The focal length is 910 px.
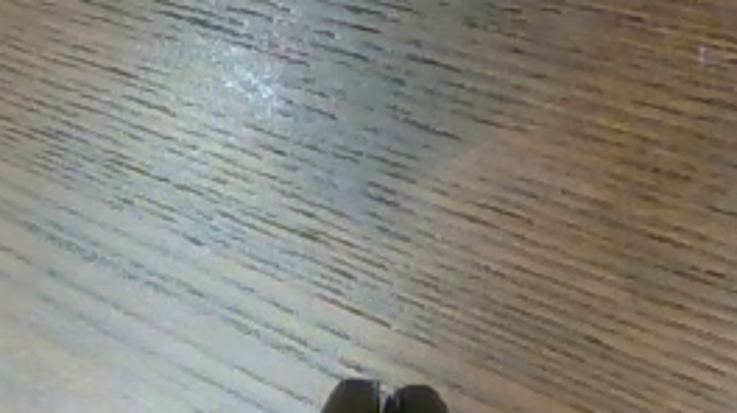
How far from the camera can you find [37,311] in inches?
7.22

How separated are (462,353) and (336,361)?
0.025 meters

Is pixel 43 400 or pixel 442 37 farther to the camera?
pixel 43 400

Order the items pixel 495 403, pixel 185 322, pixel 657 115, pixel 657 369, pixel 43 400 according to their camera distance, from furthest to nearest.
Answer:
pixel 43 400, pixel 185 322, pixel 495 403, pixel 657 369, pixel 657 115

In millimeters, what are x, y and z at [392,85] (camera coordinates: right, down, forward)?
(3, -13, 96)

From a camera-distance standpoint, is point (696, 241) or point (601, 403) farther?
point (601, 403)

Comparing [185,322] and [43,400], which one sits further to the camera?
[43,400]

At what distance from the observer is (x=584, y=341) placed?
107 millimetres

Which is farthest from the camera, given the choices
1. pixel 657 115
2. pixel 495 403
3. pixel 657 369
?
pixel 495 403

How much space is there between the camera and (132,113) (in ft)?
0.405

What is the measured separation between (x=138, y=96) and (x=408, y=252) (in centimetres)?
4.2

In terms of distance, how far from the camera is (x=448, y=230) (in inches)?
4.17

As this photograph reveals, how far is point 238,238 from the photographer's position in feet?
0.426

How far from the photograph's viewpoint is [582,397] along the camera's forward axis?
114mm

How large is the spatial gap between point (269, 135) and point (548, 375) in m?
0.045

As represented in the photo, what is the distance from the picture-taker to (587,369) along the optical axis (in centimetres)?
11.0

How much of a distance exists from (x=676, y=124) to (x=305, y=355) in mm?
76

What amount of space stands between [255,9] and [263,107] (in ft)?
0.046

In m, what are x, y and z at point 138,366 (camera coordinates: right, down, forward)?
(-0.043, 0.030, 0.175)

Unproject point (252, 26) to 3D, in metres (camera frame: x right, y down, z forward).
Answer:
(-0.013, -0.020, 0.101)

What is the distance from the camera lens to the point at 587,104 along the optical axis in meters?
0.085

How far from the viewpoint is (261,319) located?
0.141m
